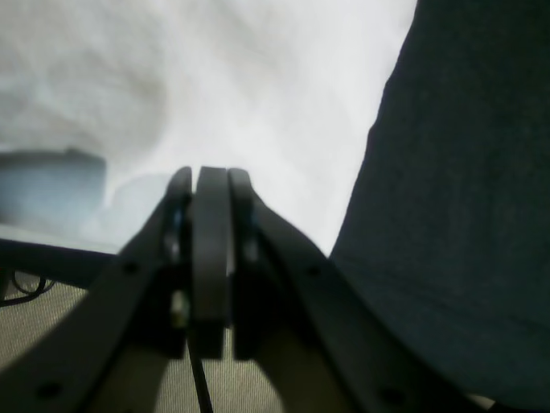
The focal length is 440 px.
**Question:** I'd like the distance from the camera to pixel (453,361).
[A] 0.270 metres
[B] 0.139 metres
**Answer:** A

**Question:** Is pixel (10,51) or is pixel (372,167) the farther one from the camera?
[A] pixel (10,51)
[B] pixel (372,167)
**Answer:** B

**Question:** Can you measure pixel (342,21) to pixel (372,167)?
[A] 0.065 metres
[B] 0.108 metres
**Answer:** A

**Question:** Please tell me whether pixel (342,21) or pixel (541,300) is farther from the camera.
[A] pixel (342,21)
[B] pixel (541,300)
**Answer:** B

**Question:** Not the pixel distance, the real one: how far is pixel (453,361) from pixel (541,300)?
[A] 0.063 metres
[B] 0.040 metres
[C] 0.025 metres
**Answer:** A

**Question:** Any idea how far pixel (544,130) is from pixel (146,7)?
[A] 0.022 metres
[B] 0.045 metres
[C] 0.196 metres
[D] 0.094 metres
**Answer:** C

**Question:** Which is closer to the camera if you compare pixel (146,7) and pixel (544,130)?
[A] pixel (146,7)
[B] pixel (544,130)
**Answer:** A

